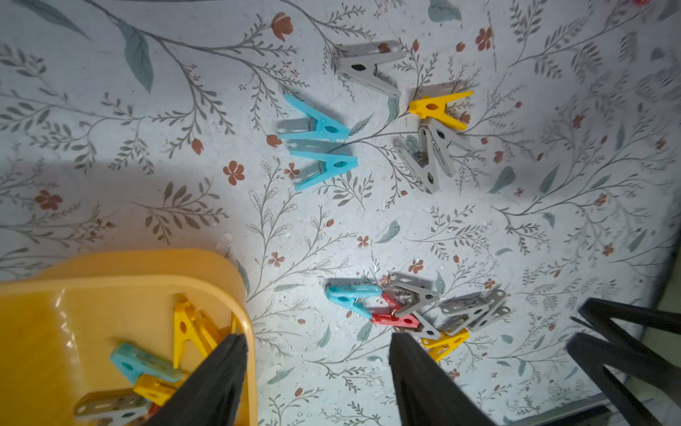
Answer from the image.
[INFO] tool tip to the teal clothespin at 330,130: 149 mm.
[INFO] the yellow clothespin at 429,107 up/down offset (gripper frame): 70 mm up.
[INFO] end effector to the yellow clothespin at 429,107 axial: 166 mm.
